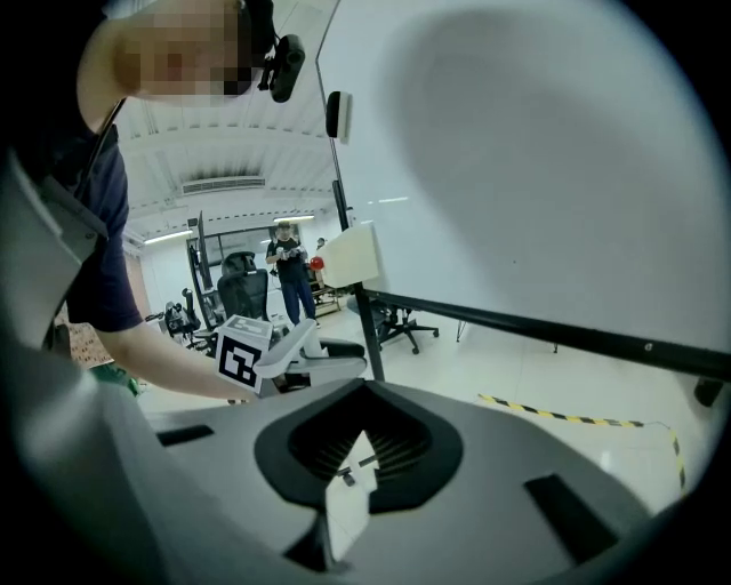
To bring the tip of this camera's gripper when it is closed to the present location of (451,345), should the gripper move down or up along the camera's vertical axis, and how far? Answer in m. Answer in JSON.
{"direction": "down", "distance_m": 0.461}

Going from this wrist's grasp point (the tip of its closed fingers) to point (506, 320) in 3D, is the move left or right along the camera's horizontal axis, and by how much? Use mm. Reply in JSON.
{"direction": "right", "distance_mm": 150}

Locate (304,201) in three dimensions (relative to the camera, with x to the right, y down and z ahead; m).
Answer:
(-1.574, -2.373, 4.171)

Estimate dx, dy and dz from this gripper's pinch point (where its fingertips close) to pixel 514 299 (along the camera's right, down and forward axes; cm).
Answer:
(14.9, -4.4, 2.6)

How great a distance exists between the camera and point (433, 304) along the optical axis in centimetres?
23.7

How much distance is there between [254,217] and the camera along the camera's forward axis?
4102 mm

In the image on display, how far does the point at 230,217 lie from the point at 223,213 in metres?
0.418

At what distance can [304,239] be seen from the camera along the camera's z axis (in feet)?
14.874

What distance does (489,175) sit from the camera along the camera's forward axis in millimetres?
120

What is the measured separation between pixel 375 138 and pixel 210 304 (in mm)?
5730

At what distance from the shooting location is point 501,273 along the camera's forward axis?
0.457 ft

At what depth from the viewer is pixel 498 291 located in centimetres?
14.6

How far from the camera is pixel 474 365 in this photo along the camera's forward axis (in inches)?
44.60

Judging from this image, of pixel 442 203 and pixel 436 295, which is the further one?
pixel 436 295

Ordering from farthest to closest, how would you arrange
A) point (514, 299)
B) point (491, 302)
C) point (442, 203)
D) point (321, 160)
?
1. point (321, 160)
2. point (442, 203)
3. point (491, 302)
4. point (514, 299)

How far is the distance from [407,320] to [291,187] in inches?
152.20

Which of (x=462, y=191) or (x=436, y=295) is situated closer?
(x=462, y=191)

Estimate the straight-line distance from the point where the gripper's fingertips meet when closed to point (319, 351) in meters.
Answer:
0.139

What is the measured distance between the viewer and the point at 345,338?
2.113 m

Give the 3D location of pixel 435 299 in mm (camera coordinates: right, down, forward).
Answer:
(101, 13, 232)

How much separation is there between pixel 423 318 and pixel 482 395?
4.642 feet

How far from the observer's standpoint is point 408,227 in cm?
24.4

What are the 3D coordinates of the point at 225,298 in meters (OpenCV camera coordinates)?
(-0.918, 0.054, 0.971)

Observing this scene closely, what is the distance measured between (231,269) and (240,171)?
2585 mm

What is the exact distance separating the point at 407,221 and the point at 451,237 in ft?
0.271

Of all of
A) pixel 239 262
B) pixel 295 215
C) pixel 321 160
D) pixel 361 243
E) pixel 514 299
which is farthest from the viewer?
pixel 295 215

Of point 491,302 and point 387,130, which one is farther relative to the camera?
point 387,130
